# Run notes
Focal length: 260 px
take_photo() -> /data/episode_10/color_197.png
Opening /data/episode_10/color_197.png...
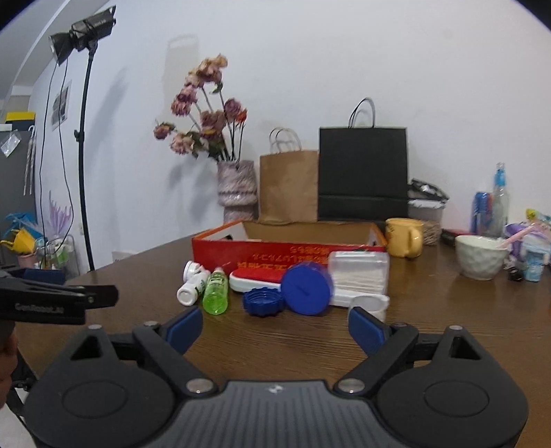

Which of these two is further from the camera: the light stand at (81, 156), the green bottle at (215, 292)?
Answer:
The light stand.
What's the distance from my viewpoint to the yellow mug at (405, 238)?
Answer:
52.5 cm.
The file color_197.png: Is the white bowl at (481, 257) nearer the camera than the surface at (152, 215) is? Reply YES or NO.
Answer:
YES.
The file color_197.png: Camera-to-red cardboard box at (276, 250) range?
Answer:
40.2 cm.
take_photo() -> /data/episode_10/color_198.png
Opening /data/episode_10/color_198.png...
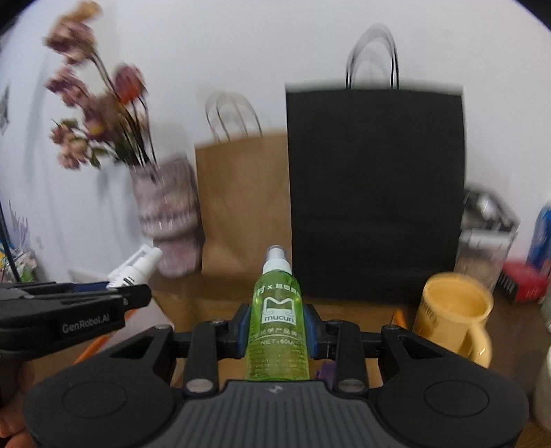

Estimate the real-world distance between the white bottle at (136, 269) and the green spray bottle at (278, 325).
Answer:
14.3 cm.
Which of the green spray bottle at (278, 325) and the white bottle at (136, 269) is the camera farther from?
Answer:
The white bottle.
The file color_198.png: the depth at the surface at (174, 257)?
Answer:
50.3 cm.
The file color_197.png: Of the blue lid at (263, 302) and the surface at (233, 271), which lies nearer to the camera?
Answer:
The blue lid at (263, 302).
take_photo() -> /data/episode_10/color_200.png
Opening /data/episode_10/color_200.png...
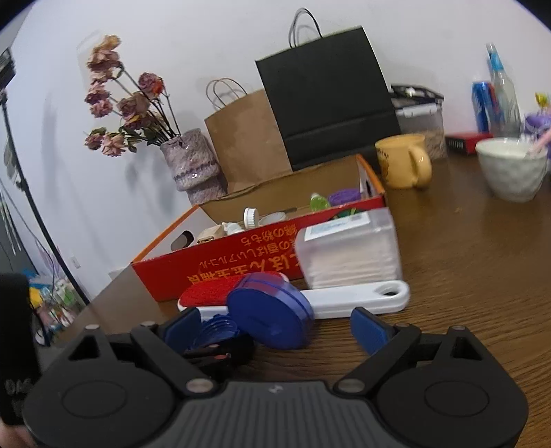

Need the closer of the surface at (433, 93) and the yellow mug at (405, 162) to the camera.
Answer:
The yellow mug at (405, 162).
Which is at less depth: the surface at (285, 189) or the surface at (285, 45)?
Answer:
The surface at (285, 189).
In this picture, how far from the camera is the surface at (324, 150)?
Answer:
53.6 cm.
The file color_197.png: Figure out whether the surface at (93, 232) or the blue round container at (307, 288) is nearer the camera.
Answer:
The blue round container at (307, 288).
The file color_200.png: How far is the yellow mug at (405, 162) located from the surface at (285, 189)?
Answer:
21.6 cm.
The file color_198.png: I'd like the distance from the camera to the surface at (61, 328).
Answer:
7.5 cm.
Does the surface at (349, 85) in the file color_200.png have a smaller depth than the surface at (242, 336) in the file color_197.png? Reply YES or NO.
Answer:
NO.
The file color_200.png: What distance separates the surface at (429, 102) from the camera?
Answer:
42.9 cm.
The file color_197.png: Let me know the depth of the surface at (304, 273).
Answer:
30.0 cm.
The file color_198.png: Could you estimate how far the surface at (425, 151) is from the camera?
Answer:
28.4 cm.
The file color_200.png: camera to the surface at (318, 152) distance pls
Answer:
54.1 cm.
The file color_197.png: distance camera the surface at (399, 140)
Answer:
61.5 cm.
